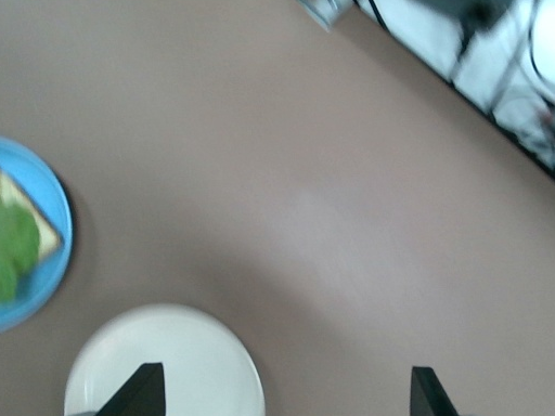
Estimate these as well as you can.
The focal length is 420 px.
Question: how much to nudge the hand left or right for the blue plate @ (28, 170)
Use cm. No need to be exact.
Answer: 29 cm to the left

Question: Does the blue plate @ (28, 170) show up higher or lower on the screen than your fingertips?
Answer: higher

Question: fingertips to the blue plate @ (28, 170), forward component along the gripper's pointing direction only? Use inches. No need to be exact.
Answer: 11 in

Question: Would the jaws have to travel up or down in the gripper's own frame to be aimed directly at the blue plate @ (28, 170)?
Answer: up

